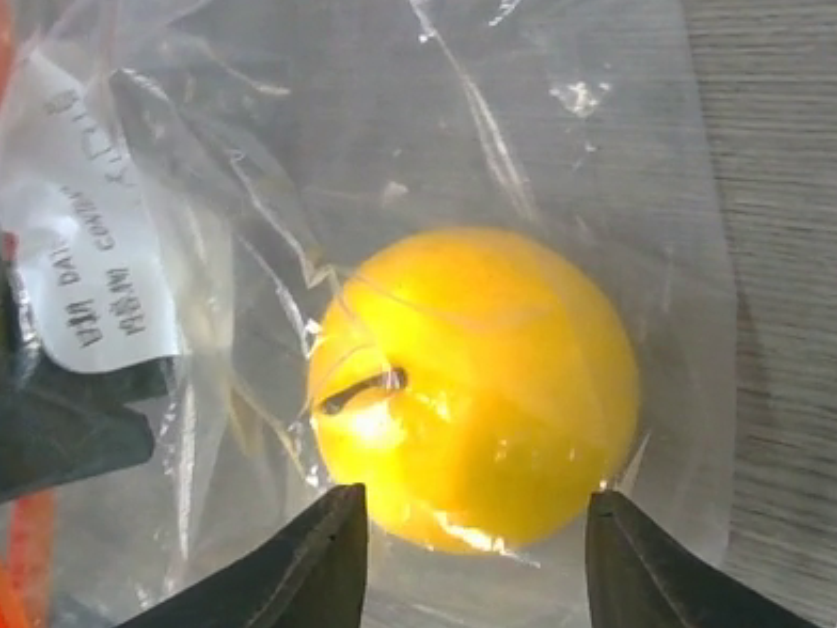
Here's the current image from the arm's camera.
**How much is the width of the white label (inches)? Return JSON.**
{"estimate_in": 1.3}

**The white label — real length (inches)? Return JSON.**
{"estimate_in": 3.2}

